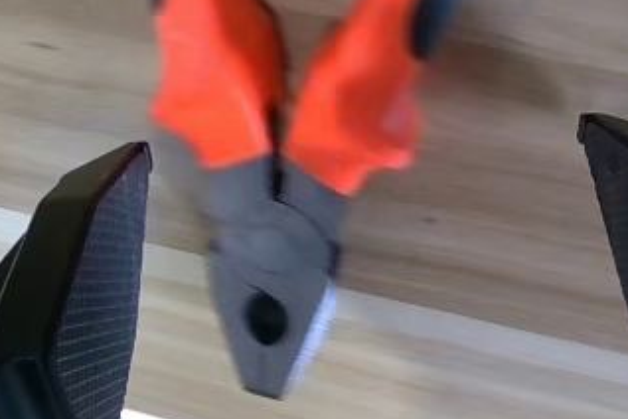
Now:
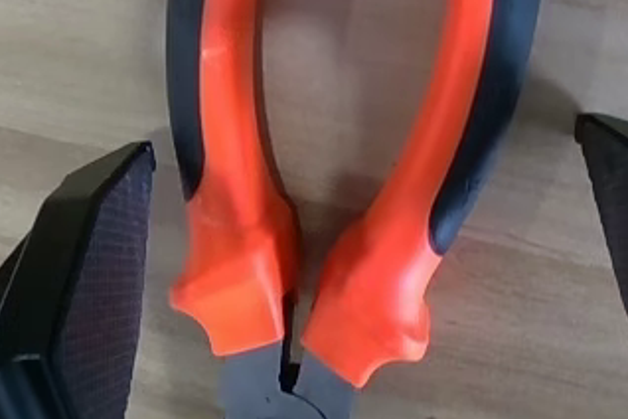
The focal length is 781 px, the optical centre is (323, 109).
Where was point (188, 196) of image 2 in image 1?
[157, 11]
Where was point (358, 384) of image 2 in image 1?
[348, 193]
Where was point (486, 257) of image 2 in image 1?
[479, 61]
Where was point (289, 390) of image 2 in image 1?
[278, 199]
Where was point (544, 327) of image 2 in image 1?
[539, 128]
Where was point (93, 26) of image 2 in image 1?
out of view
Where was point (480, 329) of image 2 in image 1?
[475, 132]
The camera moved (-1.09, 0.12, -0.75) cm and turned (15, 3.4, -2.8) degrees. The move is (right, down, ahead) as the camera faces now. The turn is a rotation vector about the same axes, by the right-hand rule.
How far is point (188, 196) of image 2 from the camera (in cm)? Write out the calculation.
Match in image 1: (157, 11)
Lens distortion: small
With the camera's turn undone = (157, 11) rotated by (-15, -3.4, 2.8) degrees = (108, 207)
Parallax in x = 108 - 188 = -80 px
Pixels from centre = 108 - 323 = -215 px
Depth = (focal length * move right - pixels from centre * move ahead) / parallax = (781 * (-1.09) - (-215) * (-0.75)) / (-80) = (-851.29 - 161.25) / (-80) = -1012.54 / (-80) = 12.7 cm
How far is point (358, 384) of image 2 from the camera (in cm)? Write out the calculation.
Match in image 1: (348, 193)
Lens distortion: small
With the camera's turn undone = (348, 193) rotated by (-15, -3.4, 2.8) degrees = (292, 411)
Parallax in x = 292 - 358 = -66 px
Pixels from centre = 292 - 323 = -31 px
Depth = (focal length * move right - pixels from centre * move ahead) / parallax = (781 * (-1.09) - (-31) * (-0.75)) / (-66) = (-851.29 - 23.25) / (-66) = -874.54 / (-66) = 13.3 cm
